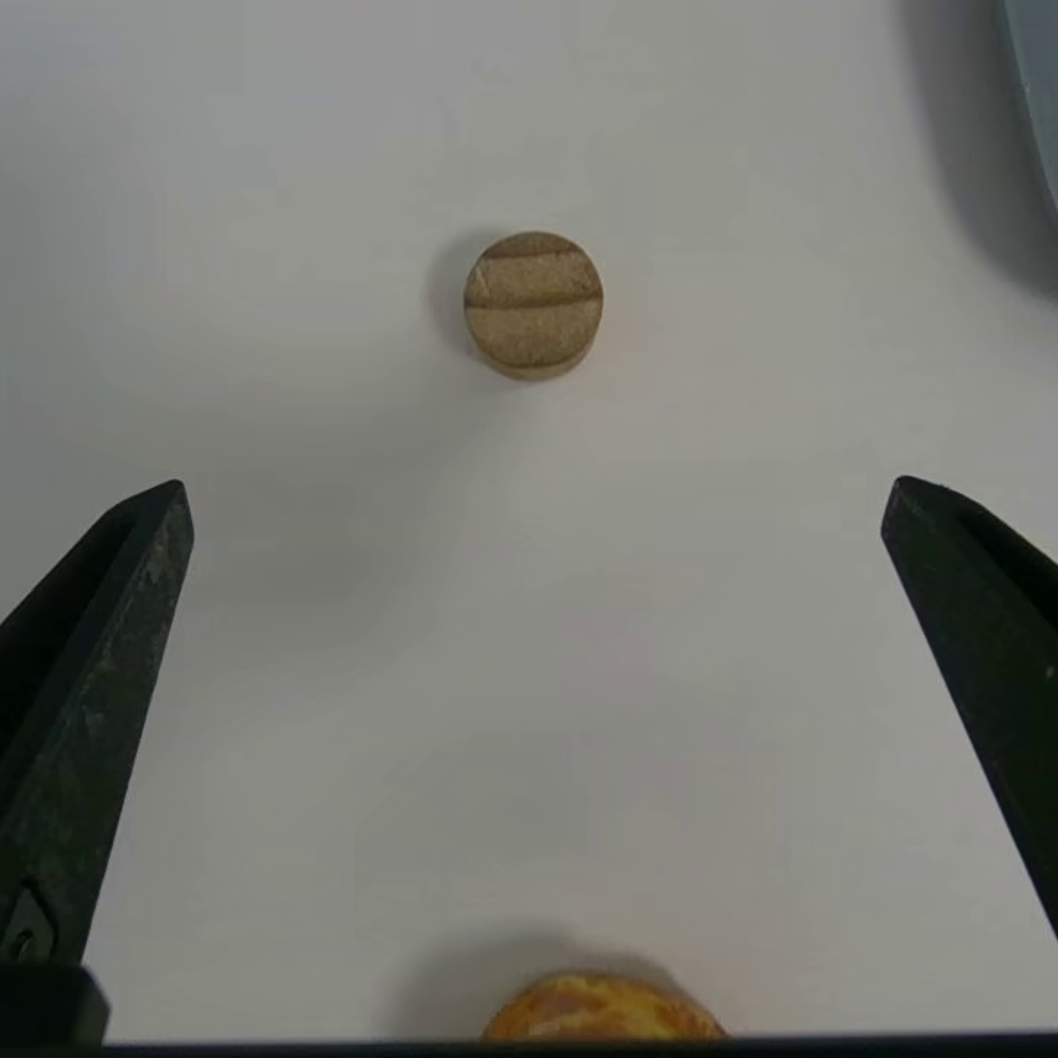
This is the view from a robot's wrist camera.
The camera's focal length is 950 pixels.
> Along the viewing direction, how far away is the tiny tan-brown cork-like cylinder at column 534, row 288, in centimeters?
21.9 cm.
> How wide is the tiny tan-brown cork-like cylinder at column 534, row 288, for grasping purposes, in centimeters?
3.2 cm.
